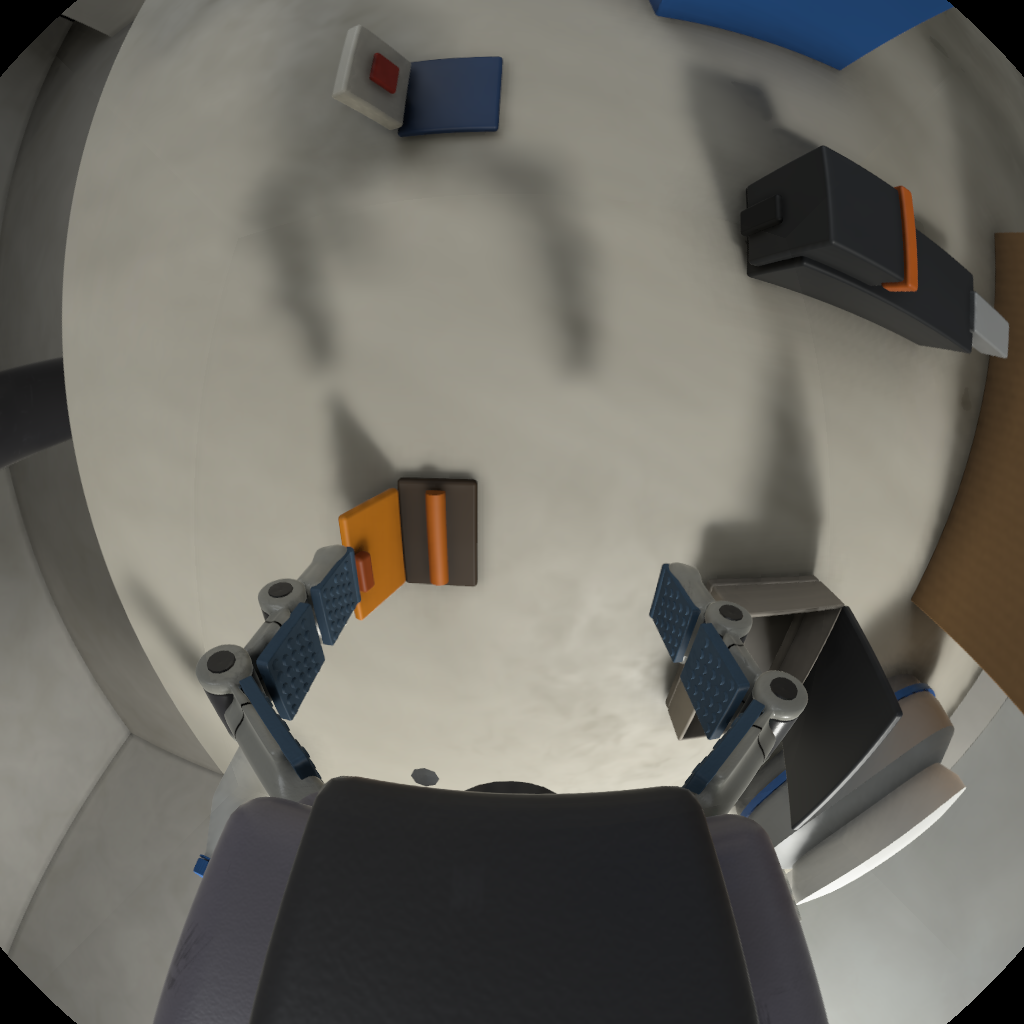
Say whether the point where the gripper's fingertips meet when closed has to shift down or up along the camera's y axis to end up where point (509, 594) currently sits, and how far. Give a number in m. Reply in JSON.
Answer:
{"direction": "down", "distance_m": 0.022}

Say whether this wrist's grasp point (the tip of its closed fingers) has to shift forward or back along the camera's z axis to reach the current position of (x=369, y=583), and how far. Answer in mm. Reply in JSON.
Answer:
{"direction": "forward", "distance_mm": 31}

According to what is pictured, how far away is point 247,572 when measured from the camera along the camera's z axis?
0.222m

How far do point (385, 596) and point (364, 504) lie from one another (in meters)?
0.051

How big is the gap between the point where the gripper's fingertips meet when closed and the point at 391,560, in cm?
8.0

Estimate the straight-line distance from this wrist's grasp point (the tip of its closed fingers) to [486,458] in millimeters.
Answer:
76

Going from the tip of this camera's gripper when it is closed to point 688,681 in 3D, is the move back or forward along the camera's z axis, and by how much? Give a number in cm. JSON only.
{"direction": "back", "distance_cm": 3.4}

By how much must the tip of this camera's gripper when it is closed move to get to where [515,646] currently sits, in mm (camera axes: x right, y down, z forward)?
(4, 58, 101)

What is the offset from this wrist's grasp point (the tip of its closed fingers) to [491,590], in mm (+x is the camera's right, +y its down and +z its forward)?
(-10, 19, 85)

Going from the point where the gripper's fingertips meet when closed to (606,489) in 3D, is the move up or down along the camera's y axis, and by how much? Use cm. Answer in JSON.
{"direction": "up", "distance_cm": 3.6}

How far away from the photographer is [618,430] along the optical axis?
18.7 cm

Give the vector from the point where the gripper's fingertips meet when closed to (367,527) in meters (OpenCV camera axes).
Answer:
(-0.062, -0.018, 0.034)

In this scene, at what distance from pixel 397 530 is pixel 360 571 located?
0.036 m

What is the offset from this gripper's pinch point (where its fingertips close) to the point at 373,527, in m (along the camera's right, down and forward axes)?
(-0.061, -0.018, 0.038)

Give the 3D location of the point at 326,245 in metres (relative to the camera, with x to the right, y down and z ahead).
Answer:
(-0.089, -0.128, 0.151)

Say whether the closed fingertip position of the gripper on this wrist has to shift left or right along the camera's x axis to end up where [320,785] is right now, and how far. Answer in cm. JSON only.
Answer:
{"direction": "left", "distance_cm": 3.5}

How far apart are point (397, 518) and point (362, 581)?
0.039 metres

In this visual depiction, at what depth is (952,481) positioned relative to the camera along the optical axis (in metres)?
0.191

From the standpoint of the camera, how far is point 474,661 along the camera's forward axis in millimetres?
244

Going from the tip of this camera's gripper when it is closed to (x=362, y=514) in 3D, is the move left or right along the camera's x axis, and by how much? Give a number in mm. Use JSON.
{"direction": "left", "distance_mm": 63}
